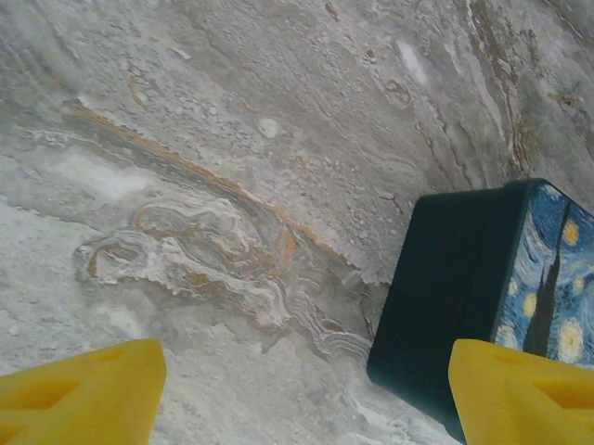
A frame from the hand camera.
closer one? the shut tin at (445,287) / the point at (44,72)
The point at (44,72) is closer to the camera.
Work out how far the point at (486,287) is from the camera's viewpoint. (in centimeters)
Roughly 16.7 cm.
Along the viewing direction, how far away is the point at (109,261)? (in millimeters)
That's 156 mm.
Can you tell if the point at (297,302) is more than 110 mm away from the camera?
yes
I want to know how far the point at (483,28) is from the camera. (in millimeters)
It's about 269 mm away.
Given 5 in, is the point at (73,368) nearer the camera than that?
yes
